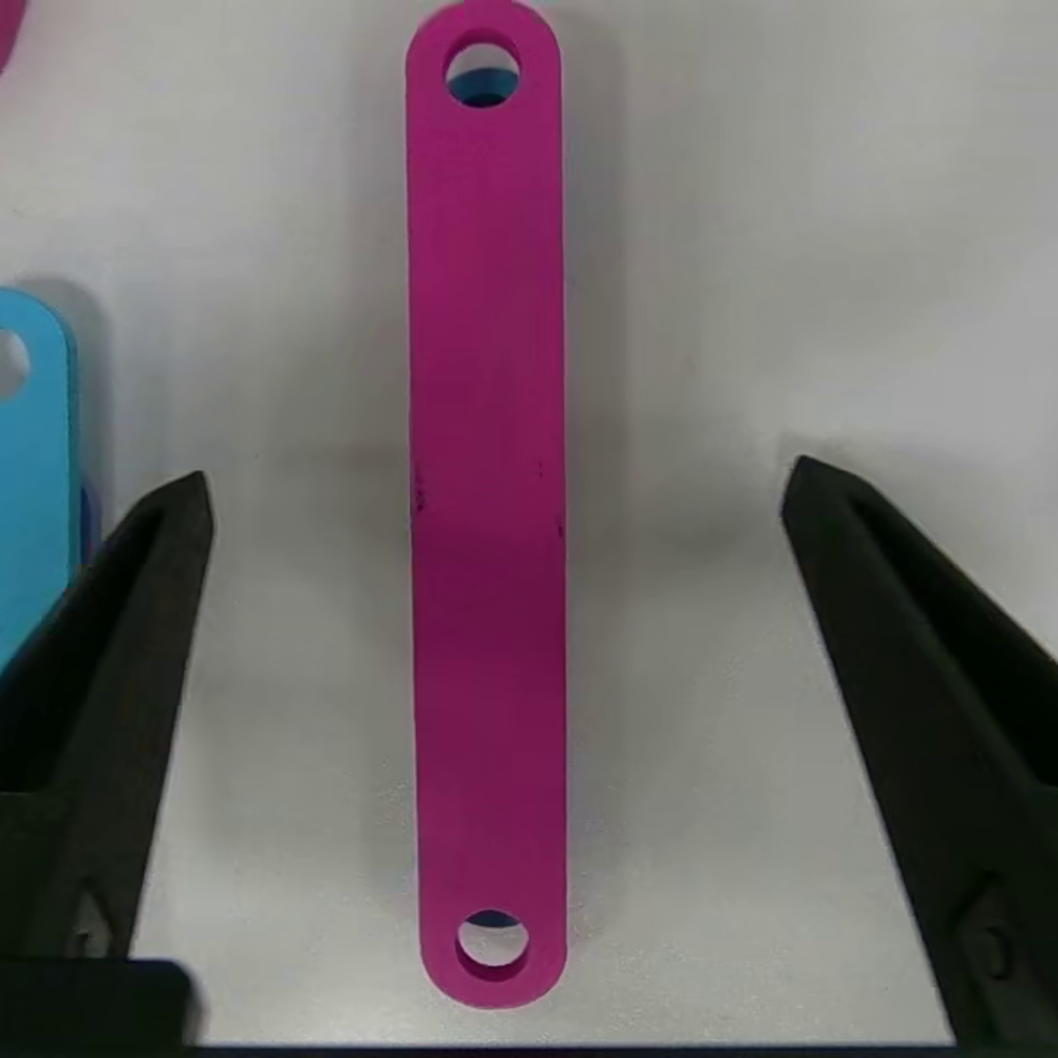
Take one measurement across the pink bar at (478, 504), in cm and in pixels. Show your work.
Physical span ≈ 2.0 cm
Edge pixels: (410, 505), (565, 503)
Span in the image = sqrt((565 - 410)^2 + (505 - 503)^2) = 155 px
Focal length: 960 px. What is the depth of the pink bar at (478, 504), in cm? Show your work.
Depth = focal length * physical span / span in the image = 960 * 2.0 / 155 = 12.4 cm
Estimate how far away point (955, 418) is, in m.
0.13
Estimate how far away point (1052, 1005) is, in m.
0.07
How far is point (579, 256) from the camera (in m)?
0.13
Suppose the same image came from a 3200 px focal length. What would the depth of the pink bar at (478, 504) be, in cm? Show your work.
Depth = focal length * physical span / span in the image = 3200 * 2.0 / 155 = 41.3 cm
